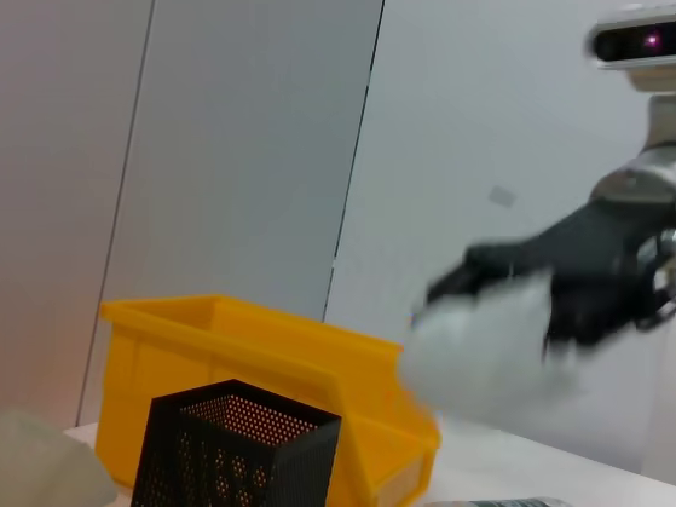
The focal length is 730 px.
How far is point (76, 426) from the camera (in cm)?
59.8
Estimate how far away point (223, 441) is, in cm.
32.8
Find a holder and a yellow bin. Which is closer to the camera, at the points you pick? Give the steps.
Holder: pixel (231, 445), depth ≈ 32.6 cm
Yellow bin: pixel (275, 380), depth ≈ 44.9 cm
Depths: 32.6 < 44.9
Answer: holder
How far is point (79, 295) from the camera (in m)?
0.575
